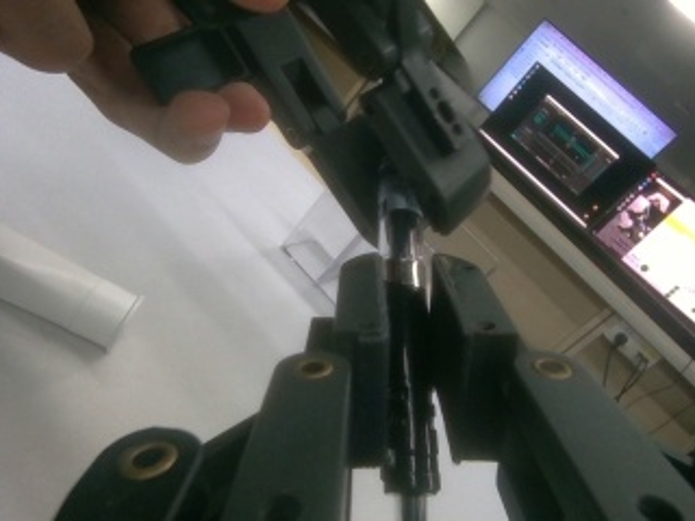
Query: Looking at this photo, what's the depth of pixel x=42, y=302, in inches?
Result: Estimated at 7.4 inches.
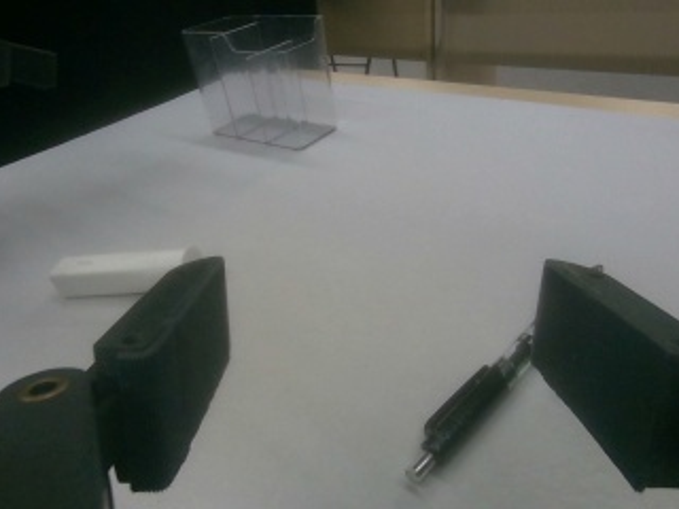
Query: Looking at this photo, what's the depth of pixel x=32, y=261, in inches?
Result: Estimated at 12.7 inches.
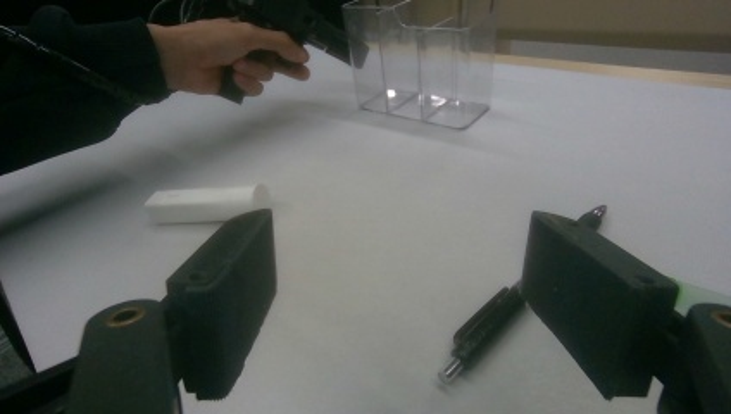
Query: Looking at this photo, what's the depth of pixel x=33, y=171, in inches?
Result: Estimated at 15.1 inches.
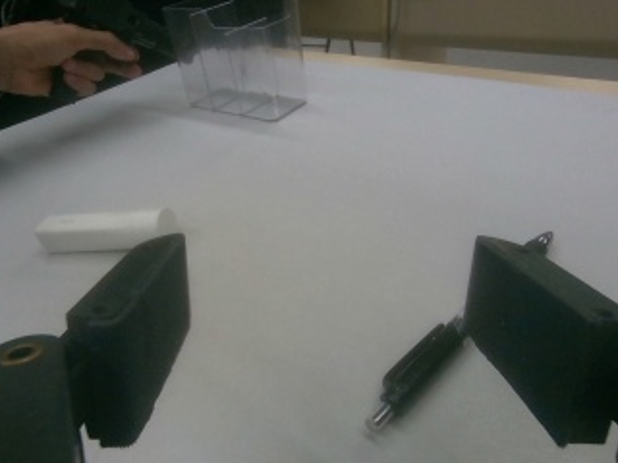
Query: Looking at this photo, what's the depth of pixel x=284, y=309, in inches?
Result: Estimated at 8.6 inches.
